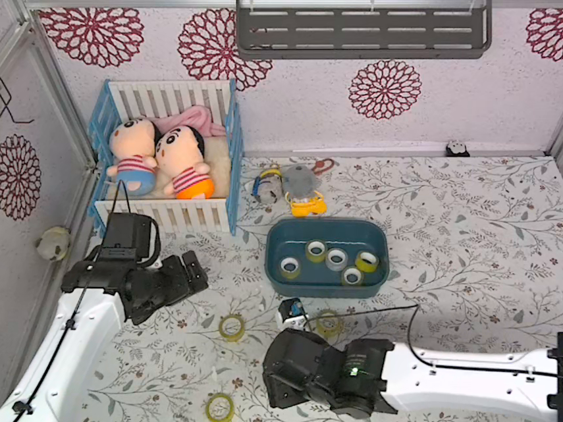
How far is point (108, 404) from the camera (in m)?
0.85
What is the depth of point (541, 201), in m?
1.16
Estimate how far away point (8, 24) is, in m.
0.95
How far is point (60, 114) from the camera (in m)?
1.14
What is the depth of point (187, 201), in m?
1.02
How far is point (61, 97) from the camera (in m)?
1.10
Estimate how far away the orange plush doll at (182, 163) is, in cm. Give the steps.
Edges: (173, 127), (191, 199)
True size ≈ 15.7 cm
Apparent size = √((191 - 173)² + (199 - 127)²) = 74 px
Focal length ≈ 490 px
Depth = focal length · true size / apparent size = 490 · 15.7 / 74 = 104.0 cm
